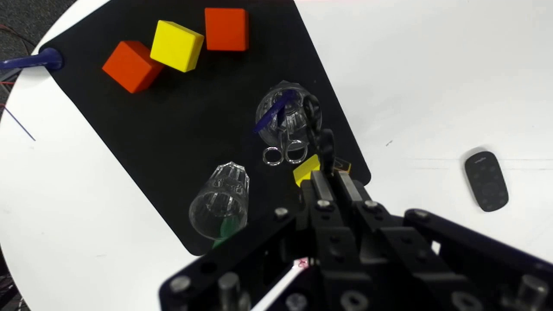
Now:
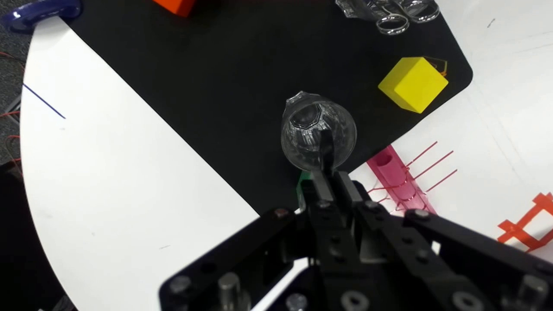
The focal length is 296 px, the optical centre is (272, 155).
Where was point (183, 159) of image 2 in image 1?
[128, 191]
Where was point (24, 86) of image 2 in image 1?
[5, 110]
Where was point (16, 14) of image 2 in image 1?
[7, 64]
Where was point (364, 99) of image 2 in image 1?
[282, 177]
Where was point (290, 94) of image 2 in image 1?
[223, 161]
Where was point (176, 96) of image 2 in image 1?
[129, 144]
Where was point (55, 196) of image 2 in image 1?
[15, 198]
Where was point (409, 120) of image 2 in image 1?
hidden
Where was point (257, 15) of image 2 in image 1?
[203, 98]
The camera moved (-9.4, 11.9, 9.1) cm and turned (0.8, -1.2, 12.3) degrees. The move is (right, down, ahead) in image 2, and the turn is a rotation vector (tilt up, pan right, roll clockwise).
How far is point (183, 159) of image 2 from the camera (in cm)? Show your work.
Same point in image 1: (128, 191)
Lens distortion: small
Without the rotation = (128, 191) rotated by (-0.8, 1.2, -12.3) degrees = (146, 224)
Parallax in y = 224 − 159 = 65 px
Pixels from centre = 224 − 155 = 69 px
Depth = (focal length × move down − pixels from centre × move ahead) / parallax = (296 × 11.9 − 69 × 9.1) / 65 = (3522.4 − 627.9) / 65 = 2894.5 / 65 = 44.5 cm
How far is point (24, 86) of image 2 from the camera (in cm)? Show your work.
Same point in image 1: (5, 110)
Lens distortion: small
Without the rotation = (5, 110) rotated by (-0.8, 1.2, -12.3) degrees = (13, 171)
Parallax in y = 171 − 86 = 85 px
Pixels from centre = 171 − 155 = 16 px
Depth = (focal length × move down − pixels from centre × move ahead) / parallax = (296 × 11.9 − 16 × 9.1) / 85 = (3522.4 − 145.6) / 85 = 3376.8 / 85 = 39.7 cm
